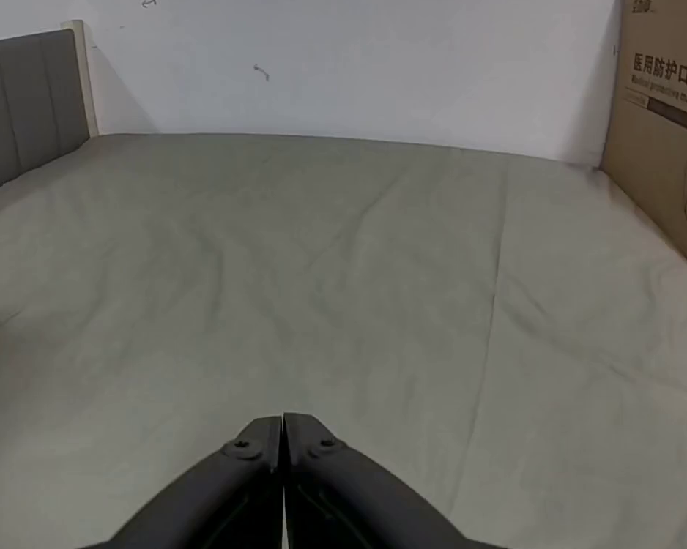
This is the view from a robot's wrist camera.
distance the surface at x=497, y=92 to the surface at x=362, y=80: 34.6cm.
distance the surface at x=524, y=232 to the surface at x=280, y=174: 45.4cm.
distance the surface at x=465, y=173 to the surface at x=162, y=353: 68.4cm.
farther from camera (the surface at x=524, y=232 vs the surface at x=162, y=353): The surface at x=524, y=232.
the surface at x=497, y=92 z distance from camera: 93.8cm.
